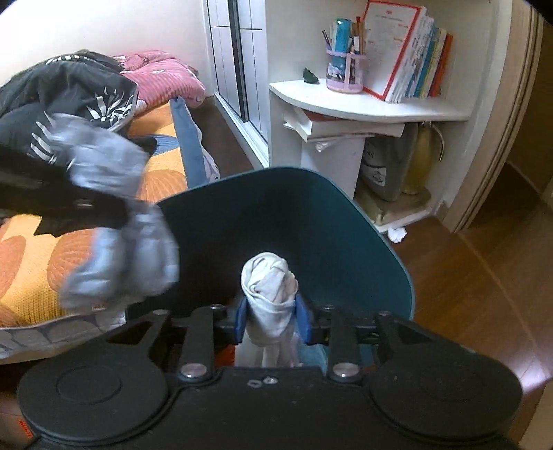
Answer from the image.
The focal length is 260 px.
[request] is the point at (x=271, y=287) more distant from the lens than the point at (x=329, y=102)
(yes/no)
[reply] No.
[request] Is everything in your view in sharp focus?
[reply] No, the left foreground is blurry.
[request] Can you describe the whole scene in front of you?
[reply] I see a room with a wooden floor, a bed with a patterned cover on the left, and a white corner shelf holding books and a pen holder at the back. In front of me is a dark teal open container, with black gripper parts at the bottom of the view and a crumpled white item between them. A blurry dark shape and a pale crumpled item are at the left.
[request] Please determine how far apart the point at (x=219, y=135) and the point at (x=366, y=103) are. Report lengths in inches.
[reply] 37.1
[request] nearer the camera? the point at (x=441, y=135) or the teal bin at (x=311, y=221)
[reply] teal bin at (x=311, y=221)
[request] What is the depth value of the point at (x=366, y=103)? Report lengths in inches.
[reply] 19.6
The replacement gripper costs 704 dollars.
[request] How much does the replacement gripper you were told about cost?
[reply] The replacement gripper costs 704 dollars.
